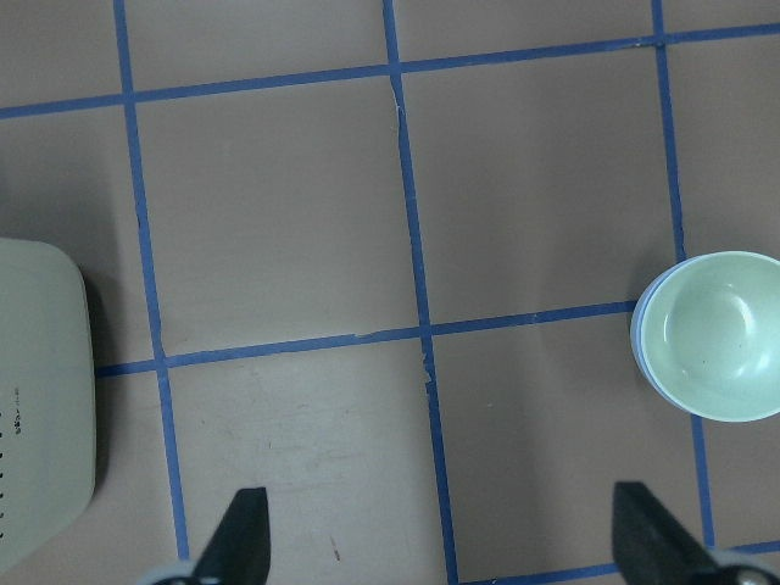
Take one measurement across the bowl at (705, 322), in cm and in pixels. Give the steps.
True span ~ 13.5 cm
Edge pixels: (705, 255), (705, 417)
Span in the image = 417 - 255 = 162 px
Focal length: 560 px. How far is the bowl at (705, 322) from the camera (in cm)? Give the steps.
Distance = focal length * true span / span in the image = 560 * 13.5 / 162 = 46.7 cm
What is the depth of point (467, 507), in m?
0.52
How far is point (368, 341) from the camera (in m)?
0.52
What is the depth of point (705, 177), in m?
0.52
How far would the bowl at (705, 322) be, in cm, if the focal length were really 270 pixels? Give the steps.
Distance = focal length * true span / span in the image = 270 * 13.5 / 162 = 22.5 cm
